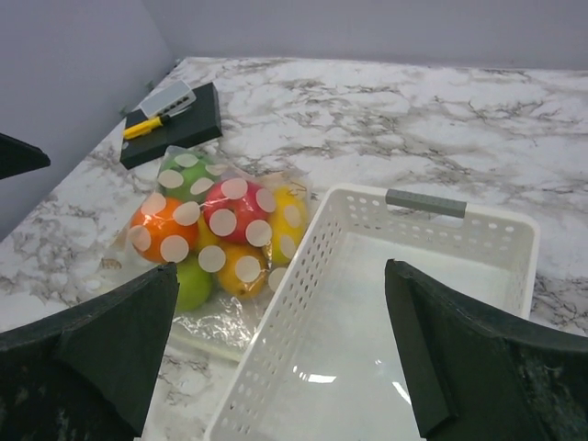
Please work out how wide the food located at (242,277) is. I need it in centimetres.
About 5.1 centimetres.
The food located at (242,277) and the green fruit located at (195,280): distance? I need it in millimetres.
About 59 millimetres.
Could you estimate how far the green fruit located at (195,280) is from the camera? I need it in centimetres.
About 41.9 centimetres.
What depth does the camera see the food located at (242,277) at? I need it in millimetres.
About 405 millimetres.
